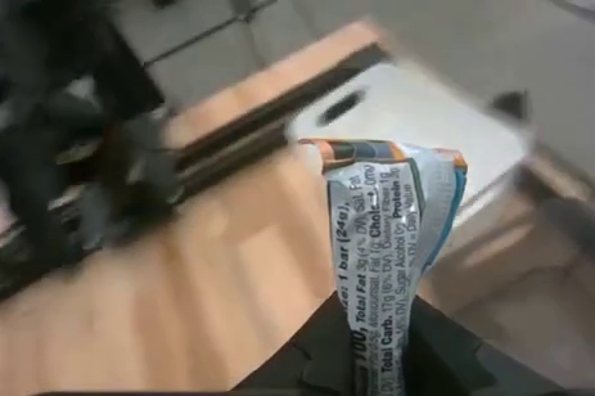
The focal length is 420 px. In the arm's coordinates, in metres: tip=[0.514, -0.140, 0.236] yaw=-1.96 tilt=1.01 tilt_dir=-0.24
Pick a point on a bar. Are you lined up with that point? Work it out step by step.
Bar: at (388, 232)
Going straight down, the gripper lands at: (371, 304)
Gap right in the image ≈ 0.008 m
Gap up in the image ≈ 0.000 m
Image right, in the arm's axes = (cos(yaw), sin(yaw)) = (cos(-1.96), sin(-1.96)) = (-0.379, -0.925)
Image up, in the arm's axes = (-sin(yaw), cos(yaw)) = (0.925, -0.379)
Move = gap right · image right + gap up · image up = 0.008 · (-0.379, -0.925) + 0.000 · (0.925, -0.379) = (-0.003, -0.007) m
Goal = tip + move = (0.514, -0.140) + (-0.003, -0.007) = (0.511, -0.147) m
Distance to move = √((-0.003)² + (-0.007)²) = 0.008 m
Lined up (within 0.02 m)? 0.008 < 0.02, so yes
